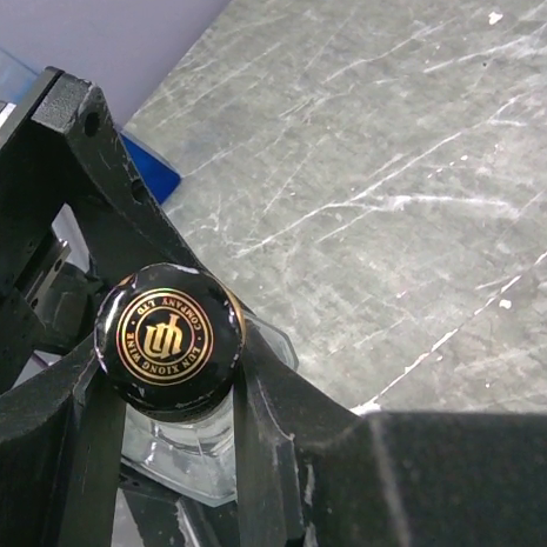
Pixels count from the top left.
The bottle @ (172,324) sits 4.6 centimeters from the gripper's fingertips.
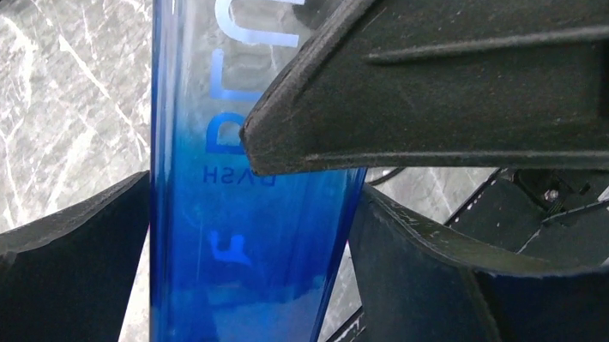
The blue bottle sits 3.9 centimeters from the gripper's fingertips.
